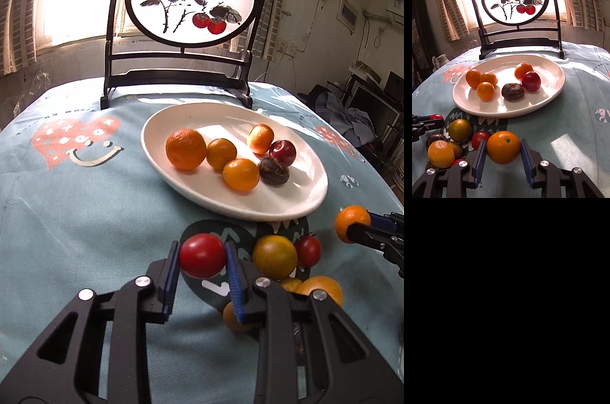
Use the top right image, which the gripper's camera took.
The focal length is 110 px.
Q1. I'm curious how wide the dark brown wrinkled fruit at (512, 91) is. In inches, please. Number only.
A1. 1.7

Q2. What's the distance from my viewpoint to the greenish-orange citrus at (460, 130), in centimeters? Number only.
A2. 16.0

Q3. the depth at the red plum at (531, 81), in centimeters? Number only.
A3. 19.6

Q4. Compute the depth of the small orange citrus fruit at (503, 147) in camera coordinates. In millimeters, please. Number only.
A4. 105

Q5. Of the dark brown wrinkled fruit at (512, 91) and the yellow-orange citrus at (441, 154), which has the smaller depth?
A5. yellow-orange citrus

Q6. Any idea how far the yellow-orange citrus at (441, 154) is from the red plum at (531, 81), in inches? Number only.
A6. 7.2

